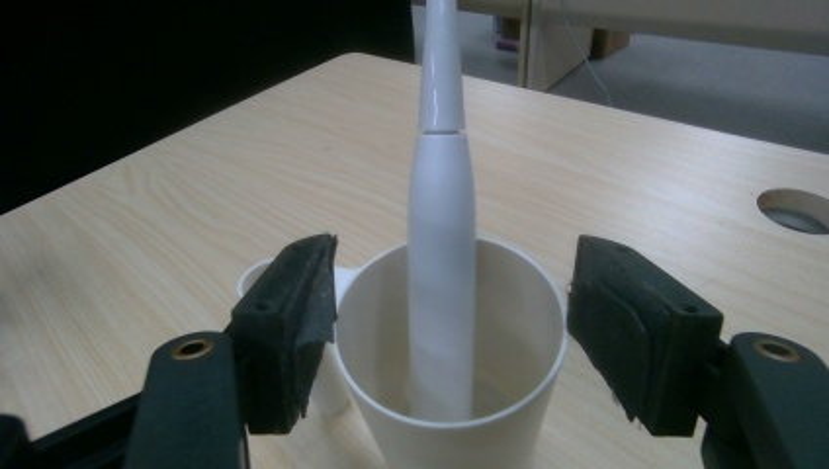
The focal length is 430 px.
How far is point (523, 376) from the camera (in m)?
0.18
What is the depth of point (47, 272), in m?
0.32
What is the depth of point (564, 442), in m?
0.20
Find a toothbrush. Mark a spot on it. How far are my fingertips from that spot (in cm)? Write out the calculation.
Where the fingertips would meet: at (447, 259), depth ≈ 11.2 cm
Toothbrush: at (440, 184), depth ≈ 13.5 cm
Forward = object depth - fingertip depth = 13.5 - 11.2 = 2.3 cm
Right of the fingertips ≈ 0.0 cm
Down from the fingertips ≈ -2.2 cm
Straight-line distance = sqrt(forward^2 + right^2 + down^2) = sqrt(2.3^2 + 0.0^2 + (-2.2)^2) = 3.2 cm
